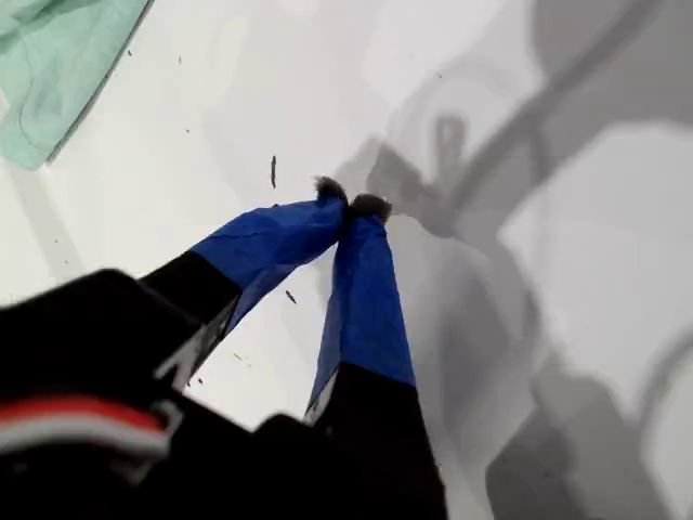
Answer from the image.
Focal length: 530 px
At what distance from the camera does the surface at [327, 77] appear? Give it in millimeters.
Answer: Estimated at 177 millimeters.
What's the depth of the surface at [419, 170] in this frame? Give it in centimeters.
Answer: The camera is 16.5 centimeters from the surface at [419, 170].
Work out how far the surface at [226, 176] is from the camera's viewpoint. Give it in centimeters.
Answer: Roughly 21.9 centimeters from the viewpoint.
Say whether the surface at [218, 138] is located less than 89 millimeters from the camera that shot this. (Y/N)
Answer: N.
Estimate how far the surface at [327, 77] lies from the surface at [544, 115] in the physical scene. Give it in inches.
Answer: approx 2.9 inches
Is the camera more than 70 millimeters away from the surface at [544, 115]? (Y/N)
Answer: Y.
